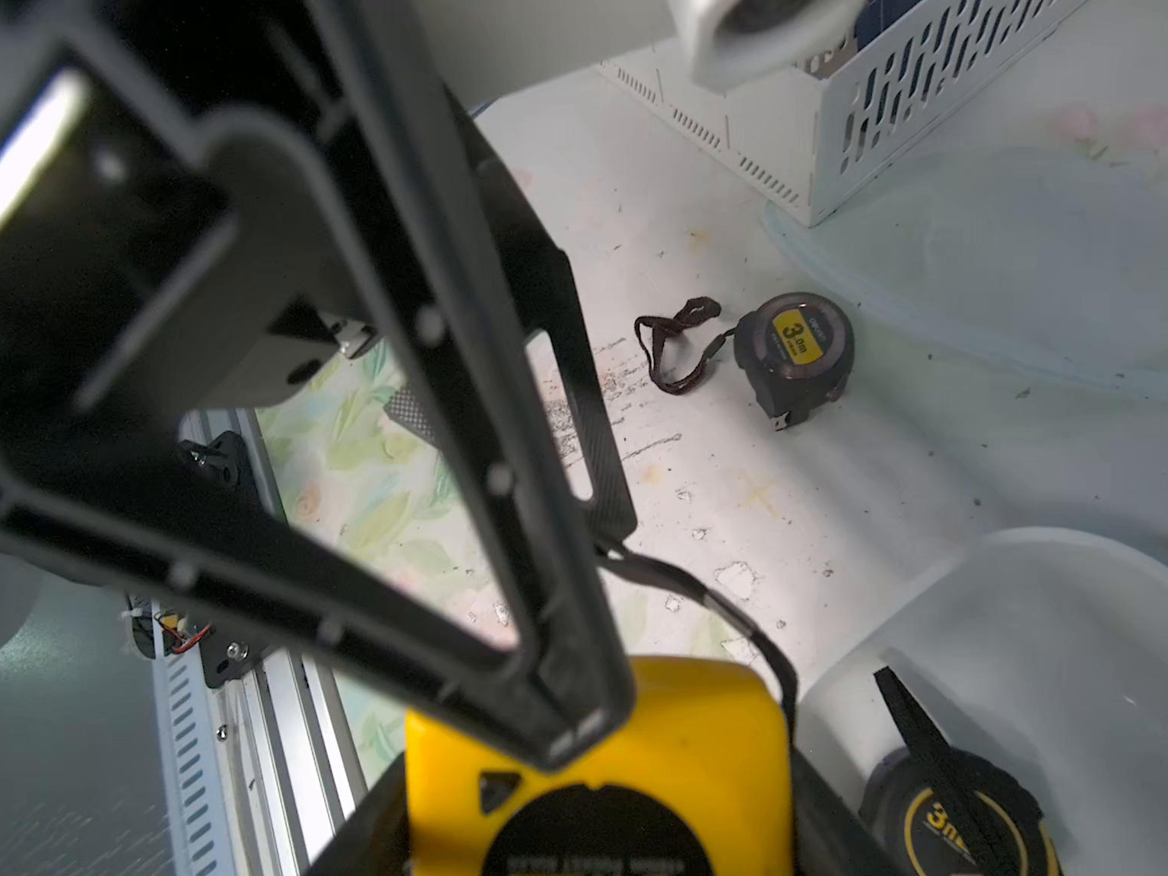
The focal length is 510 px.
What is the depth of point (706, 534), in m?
0.295
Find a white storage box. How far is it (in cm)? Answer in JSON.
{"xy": [800, 131], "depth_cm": 29.6}
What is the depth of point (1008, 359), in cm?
27.6
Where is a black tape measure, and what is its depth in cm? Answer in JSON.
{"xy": [795, 337], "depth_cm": 27.8}
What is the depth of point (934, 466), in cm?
27.0
